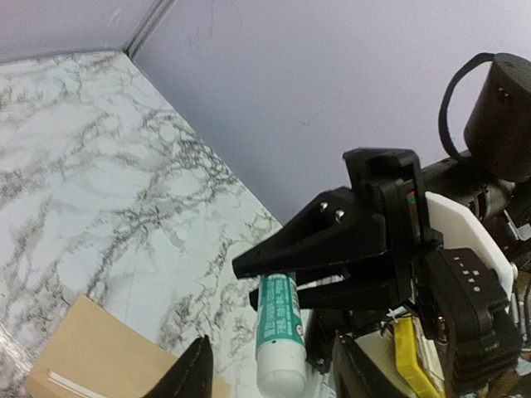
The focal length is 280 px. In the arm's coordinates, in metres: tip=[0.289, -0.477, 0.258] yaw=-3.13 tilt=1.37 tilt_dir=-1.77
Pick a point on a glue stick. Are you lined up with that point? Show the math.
Glue stick: at (280, 351)
Going straight down, the gripper lands at: (273, 350)
Gap right in the picture: about 0.002 m
Gap up in the picture: about -0.001 m
Picture right, in the arm's axes = (cos(yaw), sin(yaw)) = (cos(-3.13), sin(-3.13)) = (-1.000, -0.012)
Picture up, in the arm's axes = (-sin(yaw), cos(yaw)) = (0.012, -1.000)
Move = gap right * picture right + gap up * picture up = 0.002 * (-1.000, -0.012) + (-0.001) * (0.012, -1.000) = (-0.002, 0.001) m
New position = tip + move = (0.289, -0.477) + (-0.002, 0.001) = (0.287, -0.476) m
Distance to move = sqrt((-0.002)^2 + 0.001^2) = 0.002 m
Lined up (within 0.02 m)? 0.002 < 0.02, so yes
